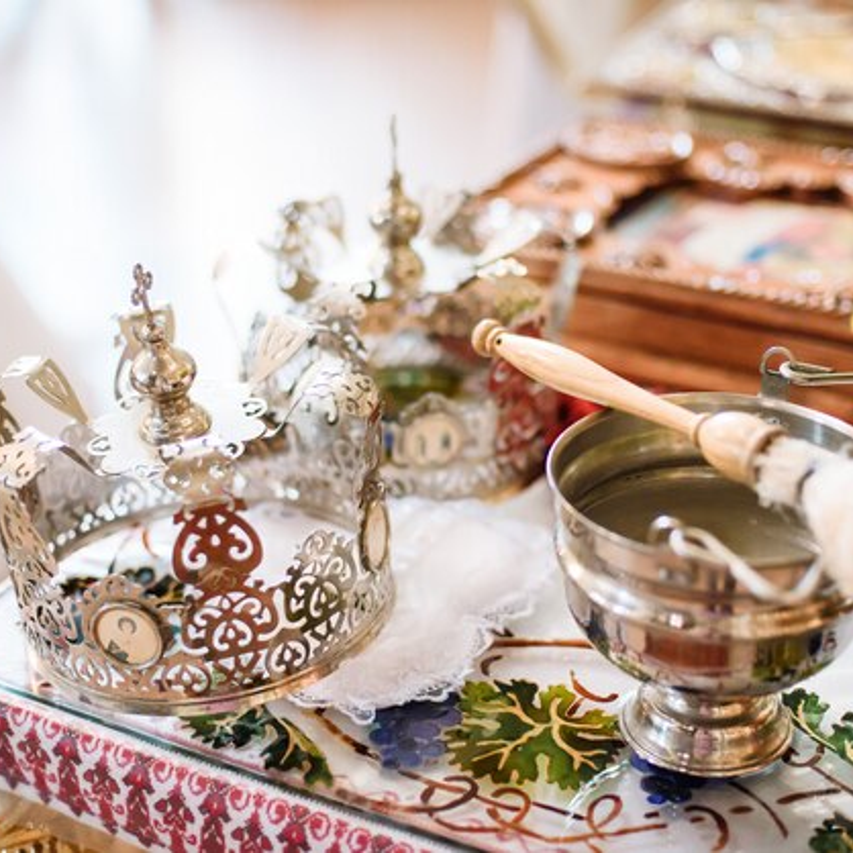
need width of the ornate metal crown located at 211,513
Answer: 19 cm.
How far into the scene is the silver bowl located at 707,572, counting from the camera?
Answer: 83 cm.
